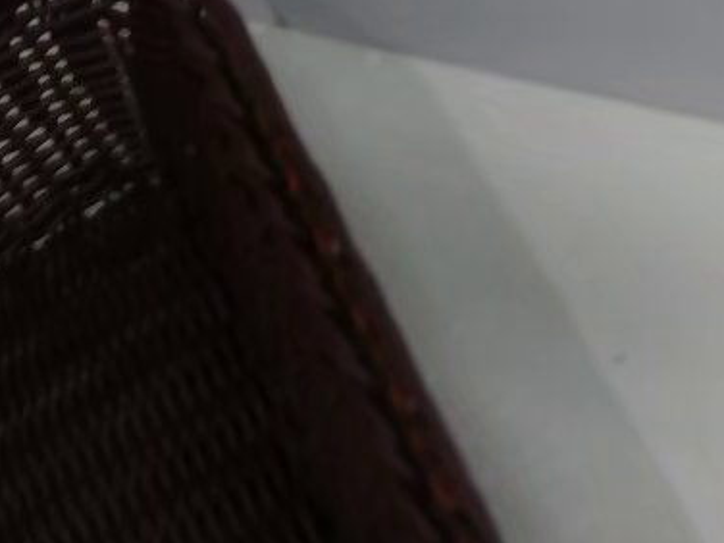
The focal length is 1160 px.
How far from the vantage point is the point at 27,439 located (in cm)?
39.6

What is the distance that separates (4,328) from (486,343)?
7.12 inches

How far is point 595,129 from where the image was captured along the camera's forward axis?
1.258ft

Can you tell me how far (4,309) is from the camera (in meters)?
0.427

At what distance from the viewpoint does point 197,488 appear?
1.203 feet

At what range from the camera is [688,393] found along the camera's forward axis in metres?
0.335

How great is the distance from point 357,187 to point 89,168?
0.342 ft

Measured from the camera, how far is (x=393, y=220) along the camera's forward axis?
15.35 inches

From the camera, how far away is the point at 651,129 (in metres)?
0.378

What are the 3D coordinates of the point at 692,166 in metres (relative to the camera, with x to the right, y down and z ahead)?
(0.101, -0.032, 0.367)

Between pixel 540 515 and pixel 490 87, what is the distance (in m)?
0.149

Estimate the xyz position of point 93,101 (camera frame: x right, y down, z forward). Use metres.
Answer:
(-0.096, -0.061, 0.412)

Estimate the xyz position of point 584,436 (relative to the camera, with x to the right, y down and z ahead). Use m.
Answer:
(0.063, 0.047, 0.338)

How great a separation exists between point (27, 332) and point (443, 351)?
158 mm

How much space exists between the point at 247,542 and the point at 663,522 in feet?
0.396

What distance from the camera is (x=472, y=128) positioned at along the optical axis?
1.304 feet

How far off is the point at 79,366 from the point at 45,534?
6.0cm

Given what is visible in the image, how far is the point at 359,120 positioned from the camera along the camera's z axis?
414mm
